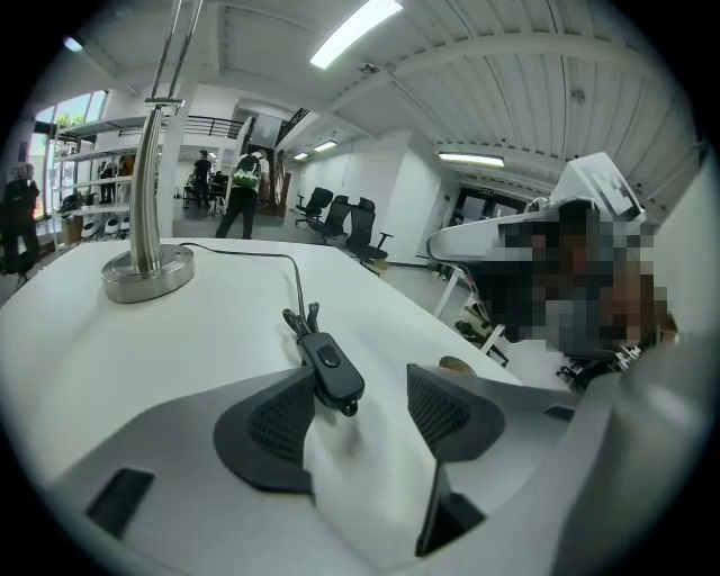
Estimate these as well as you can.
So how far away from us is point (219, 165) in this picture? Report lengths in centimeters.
462cm

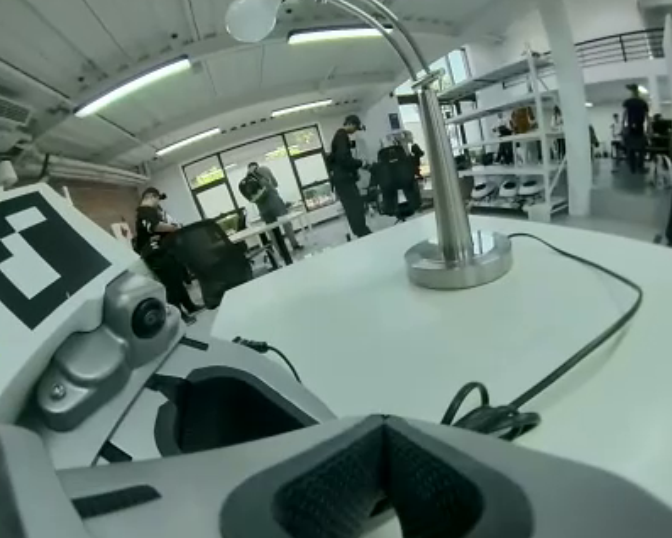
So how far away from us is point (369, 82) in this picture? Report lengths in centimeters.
439cm

